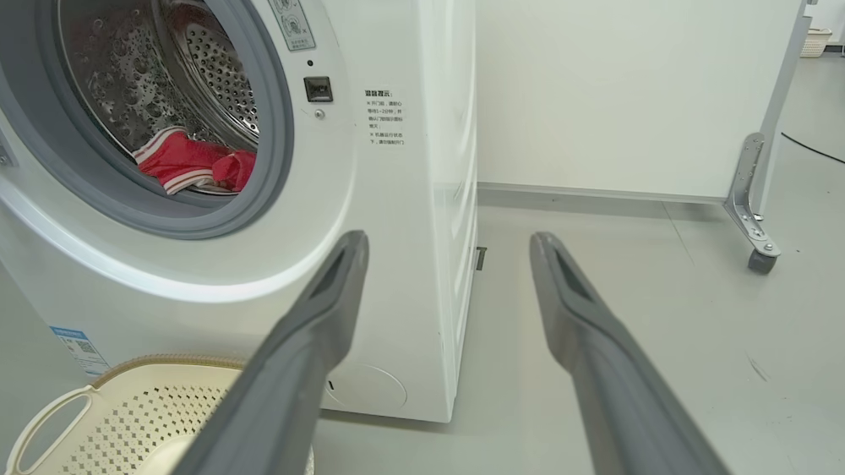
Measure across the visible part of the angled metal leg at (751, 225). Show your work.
Physical span ≈ 24.3 cm
Opposite edges: (741, 151), (758, 270)
Span in the image = √((758 − 741)² + (270 − 151)²) = 120 px
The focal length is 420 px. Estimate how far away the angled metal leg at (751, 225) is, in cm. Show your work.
Distance = focal length × physical span ÷ span in the image = 420 × 24.3 ÷ 120 = 85.0 cm
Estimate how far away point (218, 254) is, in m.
0.46
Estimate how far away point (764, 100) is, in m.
0.77
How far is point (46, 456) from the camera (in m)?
0.41
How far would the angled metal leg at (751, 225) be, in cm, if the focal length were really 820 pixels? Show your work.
Distance = focal length × physical span ÷ span in the image = 820 × 24.3 ÷ 120 = 166.1 cm
